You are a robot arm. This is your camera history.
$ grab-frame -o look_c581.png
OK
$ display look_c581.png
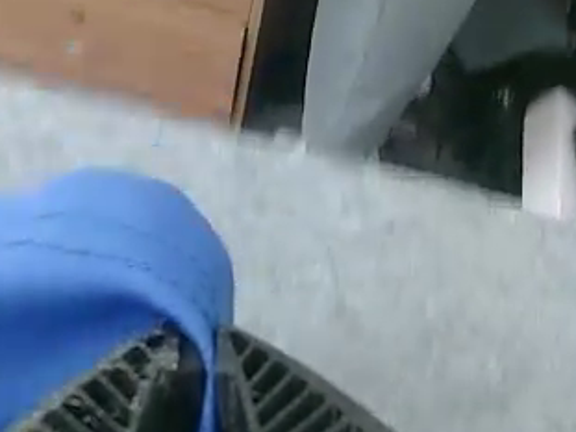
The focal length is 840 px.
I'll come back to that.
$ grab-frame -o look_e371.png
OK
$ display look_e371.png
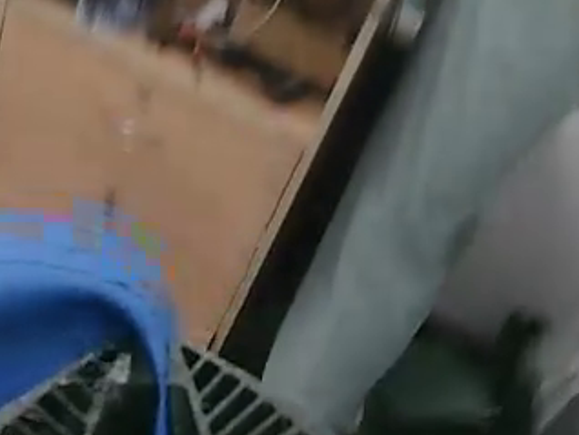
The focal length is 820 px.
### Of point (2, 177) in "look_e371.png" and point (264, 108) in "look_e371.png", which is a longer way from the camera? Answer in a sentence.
Between point (2, 177) in "look_e371.png" and point (264, 108) in "look_e371.png", the greater distance from the camera belongs to point (2, 177) in "look_e371.png".

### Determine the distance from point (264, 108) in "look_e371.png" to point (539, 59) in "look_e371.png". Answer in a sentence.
From point (264, 108) in "look_e371.png" to point (539, 59) in "look_e371.png" it is 37.4 centimetres.

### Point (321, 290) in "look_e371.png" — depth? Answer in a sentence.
Relative to the camera, point (321, 290) in "look_e371.png" sits at a depth of 116.8 centimetres.

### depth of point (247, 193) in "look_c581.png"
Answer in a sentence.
The camera depth at point (247, 193) in "look_c581.png" is 39.5 centimetres.

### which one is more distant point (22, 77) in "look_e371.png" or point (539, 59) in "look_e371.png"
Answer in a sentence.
Of point (22, 77) in "look_e371.png" and point (539, 59) in "look_e371.png", the one with the larger depth is point (22, 77) in "look_e371.png".

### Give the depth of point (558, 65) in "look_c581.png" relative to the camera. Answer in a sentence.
Point (558, 65) in "look_c581.png" is at a depth of 132.9 centimetres.

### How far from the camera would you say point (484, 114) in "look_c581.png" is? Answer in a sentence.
In camera coordinates, point (484, 114) in "look_c581.png" has a depth of 133.2 centimetres.

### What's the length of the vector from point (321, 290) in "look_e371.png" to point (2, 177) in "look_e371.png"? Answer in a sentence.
distance from point (321, 290) in "look_e371.png" to point (2, 177) in "look_e371.png" is roughly 55.7 centimetres

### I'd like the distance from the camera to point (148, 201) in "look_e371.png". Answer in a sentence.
Point (148, 201) in "look_e371.png" is at a depth of 126.2 centimetres.

